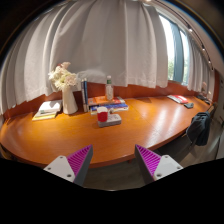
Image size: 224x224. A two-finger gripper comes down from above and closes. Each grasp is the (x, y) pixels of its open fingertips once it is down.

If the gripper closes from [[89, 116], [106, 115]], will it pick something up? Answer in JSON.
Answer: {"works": false, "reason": "finger_hits_object"}

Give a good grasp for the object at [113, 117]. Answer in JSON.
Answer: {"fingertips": [[94, 114], [110, 112]]}

